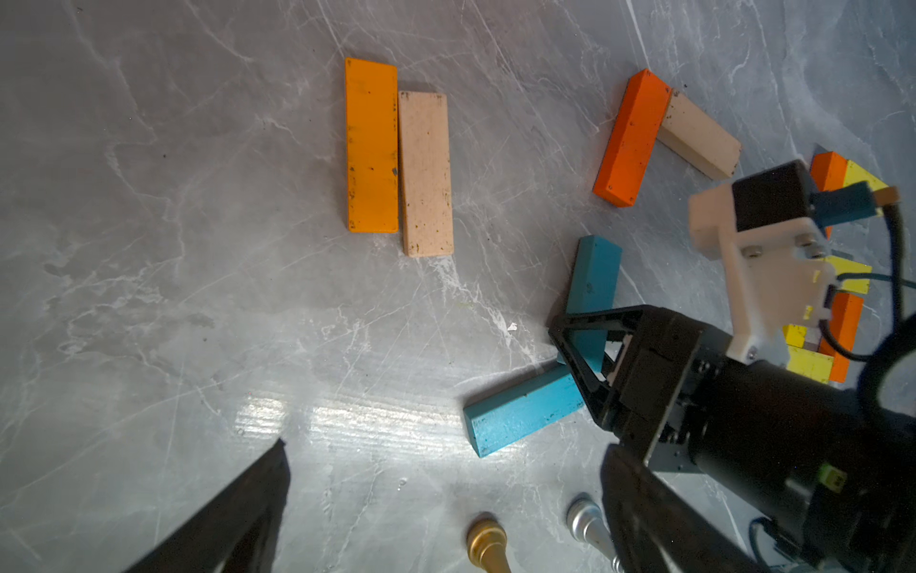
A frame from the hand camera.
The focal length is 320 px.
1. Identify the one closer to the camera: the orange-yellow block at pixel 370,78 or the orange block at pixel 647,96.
the orange-yellow block
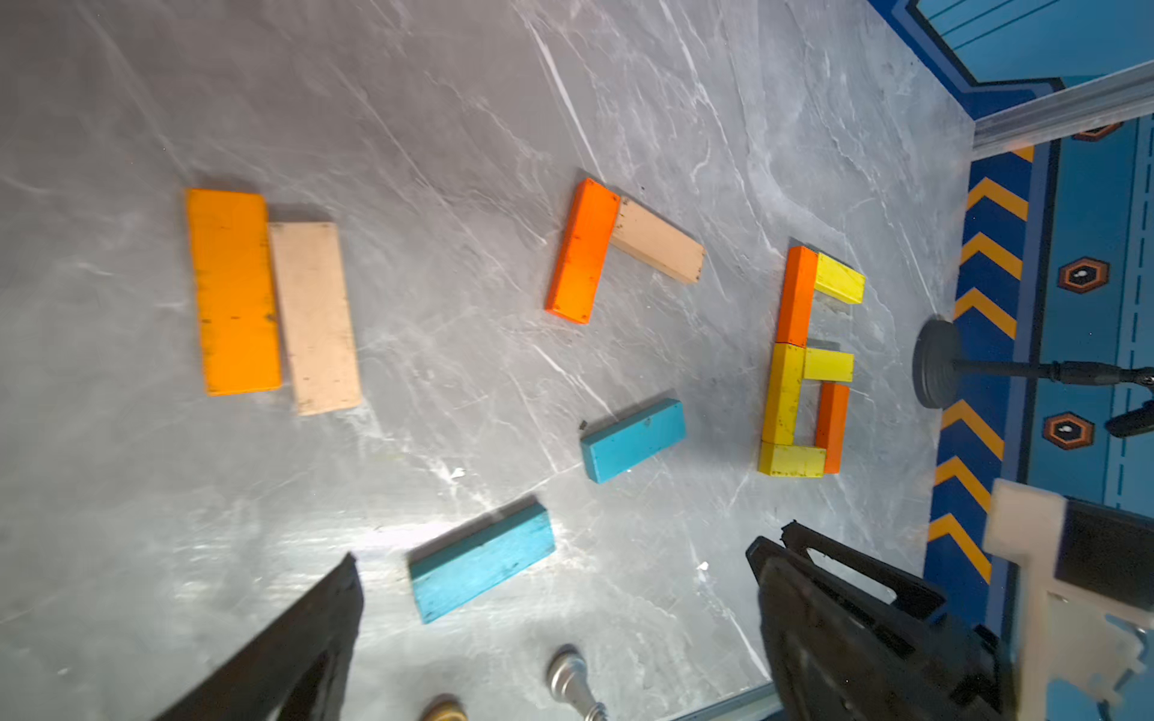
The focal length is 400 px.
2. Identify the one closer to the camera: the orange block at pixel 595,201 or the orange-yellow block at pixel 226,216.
the orange-yellow block
